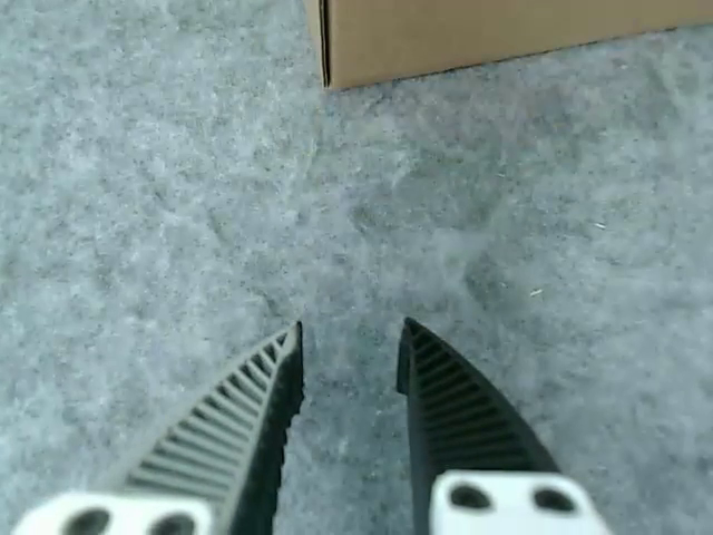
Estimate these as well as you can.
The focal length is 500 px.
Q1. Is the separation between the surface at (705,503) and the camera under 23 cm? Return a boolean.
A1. true

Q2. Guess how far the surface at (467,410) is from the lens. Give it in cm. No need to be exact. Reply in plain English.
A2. Seen from the camera, the surface at (467,410) lies at a depth of 10 cm.

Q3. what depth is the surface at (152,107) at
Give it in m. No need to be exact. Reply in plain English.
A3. The z-distance from the camera to the surface at (152,107) is 0.18 m.

